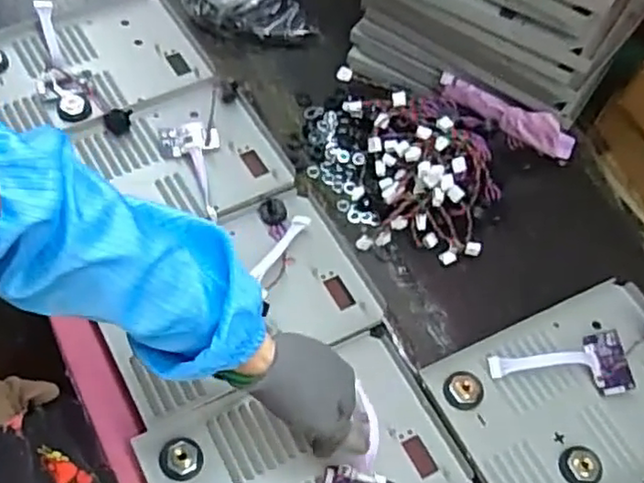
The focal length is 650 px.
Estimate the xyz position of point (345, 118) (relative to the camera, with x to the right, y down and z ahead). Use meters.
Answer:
(0.027, -0.147, 0.816)

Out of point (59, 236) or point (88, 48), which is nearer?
point (59, 236)

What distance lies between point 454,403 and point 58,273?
0.397m

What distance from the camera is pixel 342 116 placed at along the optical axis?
81.6 centimetres

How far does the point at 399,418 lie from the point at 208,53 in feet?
1.741

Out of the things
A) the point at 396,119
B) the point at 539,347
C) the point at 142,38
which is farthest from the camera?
the point at 142,38

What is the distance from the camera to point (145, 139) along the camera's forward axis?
2.482 ft

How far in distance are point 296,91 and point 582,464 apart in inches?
21.51

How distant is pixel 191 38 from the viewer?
0.864 metres

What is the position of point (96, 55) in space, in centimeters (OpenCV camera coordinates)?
(-28.6, -23.1, 83.2)

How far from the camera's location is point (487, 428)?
1.995 ft

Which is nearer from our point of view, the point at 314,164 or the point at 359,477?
the point at 359,477

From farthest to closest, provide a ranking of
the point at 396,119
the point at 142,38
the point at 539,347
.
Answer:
the point at 142,38, the point at 396,119, the point at 539,347

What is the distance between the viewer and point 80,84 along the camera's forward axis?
2.572ft

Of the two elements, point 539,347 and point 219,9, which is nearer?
point 539,347

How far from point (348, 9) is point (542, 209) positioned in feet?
1.171

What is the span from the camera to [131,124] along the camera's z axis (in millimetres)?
758

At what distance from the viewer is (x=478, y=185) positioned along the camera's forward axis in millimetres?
718

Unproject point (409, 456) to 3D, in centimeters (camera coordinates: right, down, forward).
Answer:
(8.2, 20.3, 59.4)

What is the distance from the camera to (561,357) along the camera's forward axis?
63.4 centimetres

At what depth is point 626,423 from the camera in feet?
2.059

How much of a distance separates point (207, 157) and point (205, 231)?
0.286 meters

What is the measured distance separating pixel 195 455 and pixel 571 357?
373 millimetres
